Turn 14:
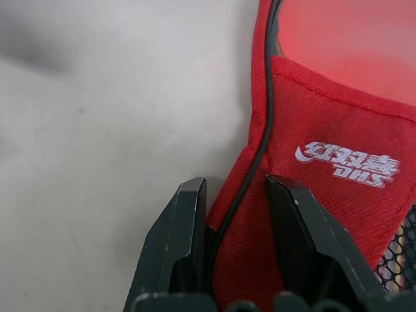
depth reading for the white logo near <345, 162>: 102 mm
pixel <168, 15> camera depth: 139 mm
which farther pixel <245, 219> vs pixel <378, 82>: Pixel <378, 82>
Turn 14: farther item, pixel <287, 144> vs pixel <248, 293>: Pixel <287, 144>
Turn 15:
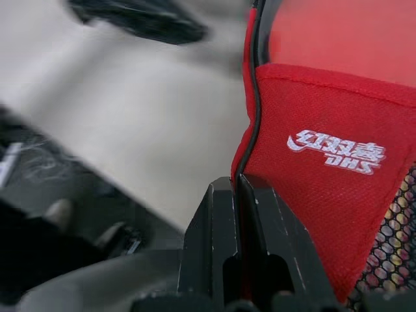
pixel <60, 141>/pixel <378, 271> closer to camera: Pixel <378, 271>
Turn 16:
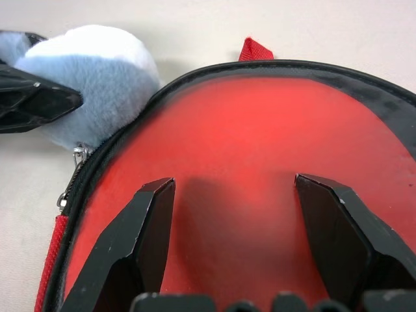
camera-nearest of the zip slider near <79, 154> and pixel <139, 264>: Pixel <139, 264>
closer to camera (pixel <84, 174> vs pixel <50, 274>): Pixel <50, 274>
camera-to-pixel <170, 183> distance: 99 mm
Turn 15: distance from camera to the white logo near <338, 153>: 101 mm
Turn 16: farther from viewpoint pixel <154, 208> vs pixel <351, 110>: Pixel <351, 110>
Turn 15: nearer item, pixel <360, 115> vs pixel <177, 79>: Pixel <360, 115>
